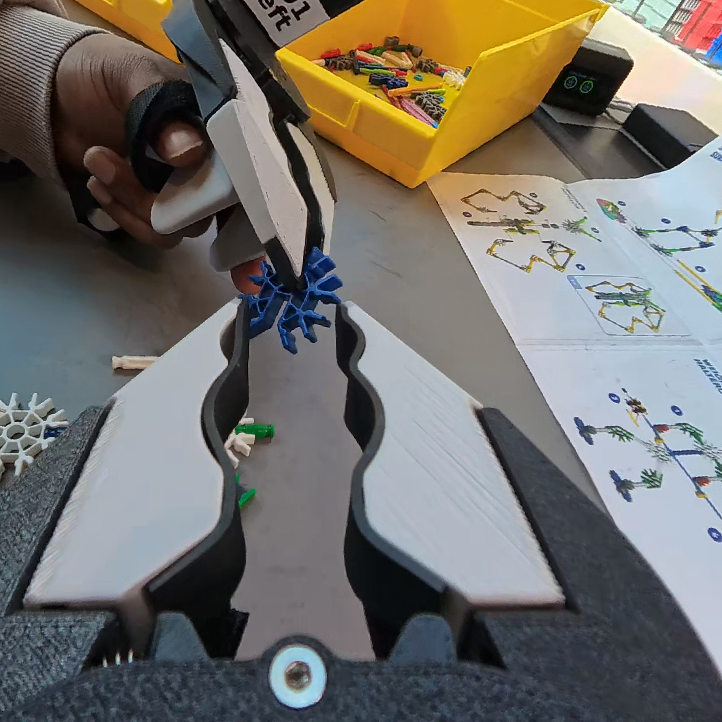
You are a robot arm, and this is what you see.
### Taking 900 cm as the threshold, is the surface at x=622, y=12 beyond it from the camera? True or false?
false

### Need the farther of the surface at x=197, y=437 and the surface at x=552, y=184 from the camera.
the surface at x=552, y=184

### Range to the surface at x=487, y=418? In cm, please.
~9.7 cm

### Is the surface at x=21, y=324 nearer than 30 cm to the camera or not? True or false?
true

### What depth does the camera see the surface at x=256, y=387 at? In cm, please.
~23.1 cm

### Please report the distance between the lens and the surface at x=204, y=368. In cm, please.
~10.2 cm

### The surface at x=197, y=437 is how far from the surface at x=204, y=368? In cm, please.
~2.1 cm

